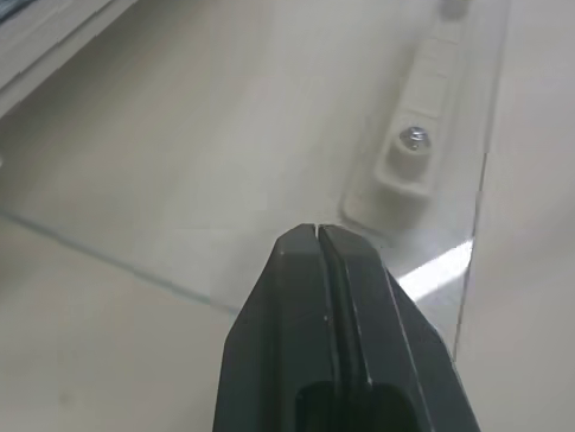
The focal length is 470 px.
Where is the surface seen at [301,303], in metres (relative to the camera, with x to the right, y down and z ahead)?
(0.002, 0.012, 0.067)

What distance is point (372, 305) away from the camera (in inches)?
2.63

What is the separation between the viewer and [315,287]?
70 millimetres

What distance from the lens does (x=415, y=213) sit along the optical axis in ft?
0.437

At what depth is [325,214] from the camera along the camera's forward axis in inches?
5.16

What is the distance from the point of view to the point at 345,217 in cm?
13.0

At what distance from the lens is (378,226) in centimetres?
12.8

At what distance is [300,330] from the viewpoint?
63mm

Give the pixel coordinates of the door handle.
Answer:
(419,127)

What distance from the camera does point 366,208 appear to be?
5.21 inches

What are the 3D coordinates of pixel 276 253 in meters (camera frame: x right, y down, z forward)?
(-0.002, 0.006, 0.081)
